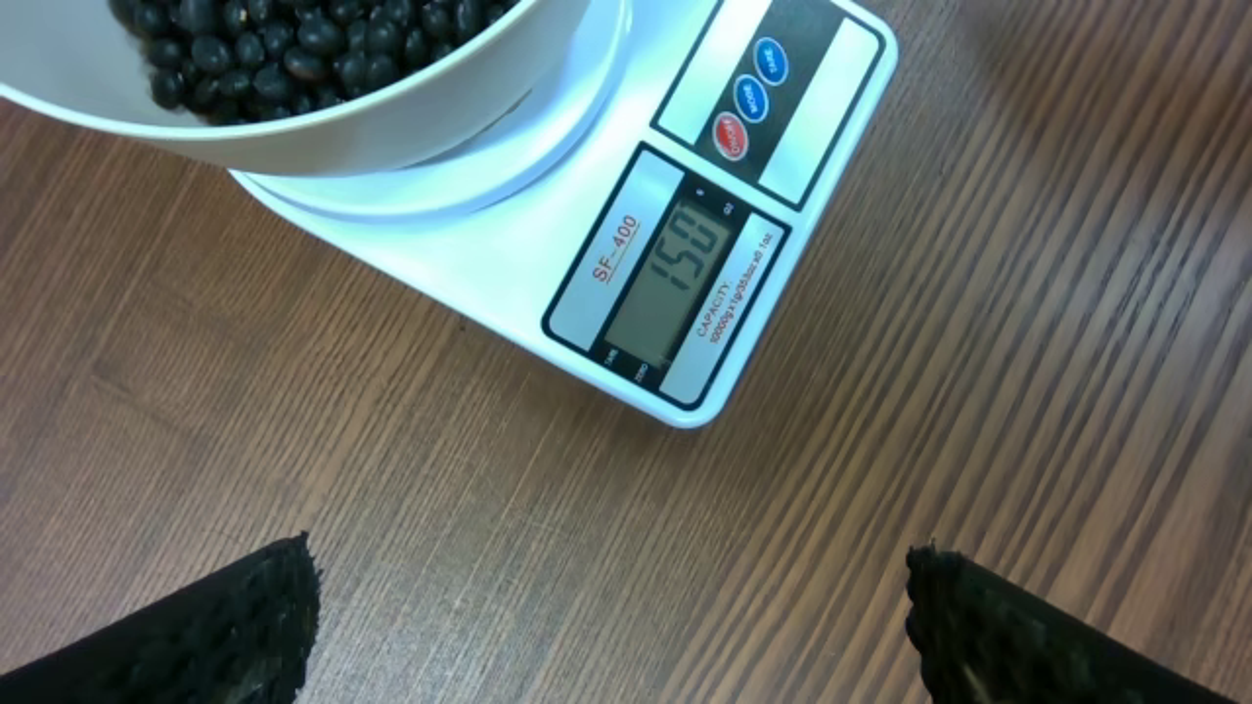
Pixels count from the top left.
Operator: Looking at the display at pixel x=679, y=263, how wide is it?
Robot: roughly 2.0 centimeters
